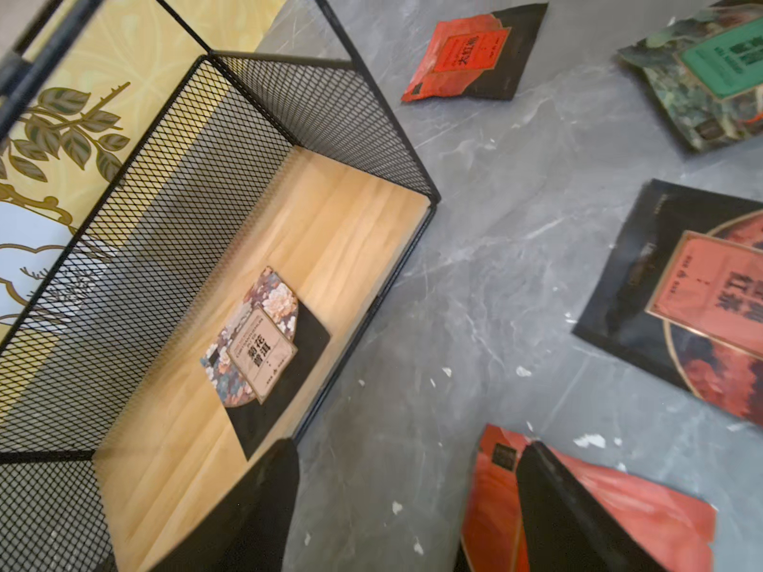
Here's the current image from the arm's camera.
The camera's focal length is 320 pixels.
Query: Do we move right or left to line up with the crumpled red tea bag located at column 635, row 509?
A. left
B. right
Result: B. right
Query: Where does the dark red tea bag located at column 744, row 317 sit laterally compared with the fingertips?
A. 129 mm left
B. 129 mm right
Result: B. 129 mm right
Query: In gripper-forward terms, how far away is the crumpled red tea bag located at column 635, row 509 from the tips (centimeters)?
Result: 0.5 cm.
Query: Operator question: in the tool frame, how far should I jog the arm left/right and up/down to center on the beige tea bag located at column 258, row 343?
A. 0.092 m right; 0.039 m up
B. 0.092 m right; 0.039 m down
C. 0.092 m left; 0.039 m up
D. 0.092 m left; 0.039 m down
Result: D. 0.092 m left; 0.039 m down
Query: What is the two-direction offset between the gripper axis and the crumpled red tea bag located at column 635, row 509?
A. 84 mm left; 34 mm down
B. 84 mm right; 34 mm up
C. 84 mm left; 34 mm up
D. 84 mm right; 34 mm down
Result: D. 84 mm right; 34 mm down
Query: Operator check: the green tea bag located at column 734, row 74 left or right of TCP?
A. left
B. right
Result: B. right
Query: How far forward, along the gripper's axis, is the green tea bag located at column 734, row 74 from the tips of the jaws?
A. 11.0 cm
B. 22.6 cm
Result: A. 11.0 cm
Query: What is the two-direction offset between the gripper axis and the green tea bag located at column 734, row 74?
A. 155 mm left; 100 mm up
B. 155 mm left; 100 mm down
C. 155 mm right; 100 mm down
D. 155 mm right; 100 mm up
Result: D. 155 mm right; 100 mm up
